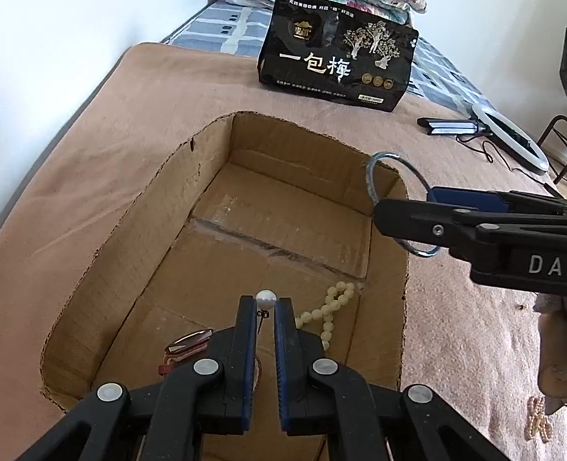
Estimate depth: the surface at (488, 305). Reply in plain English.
Its depth is about 0.27 m.
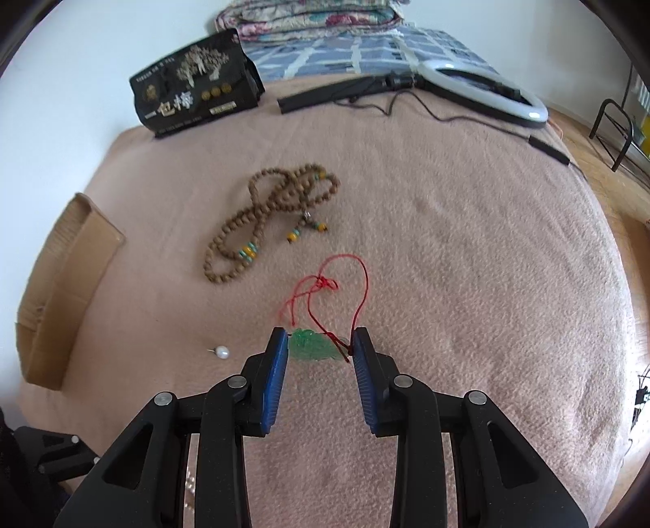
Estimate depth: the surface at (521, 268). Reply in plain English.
Its depth is about 0.15 m.
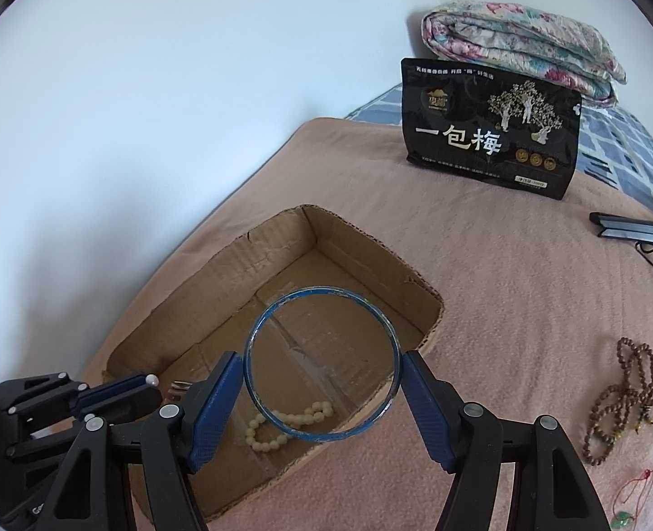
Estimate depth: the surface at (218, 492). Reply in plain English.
Its depth is about 0.15 m.
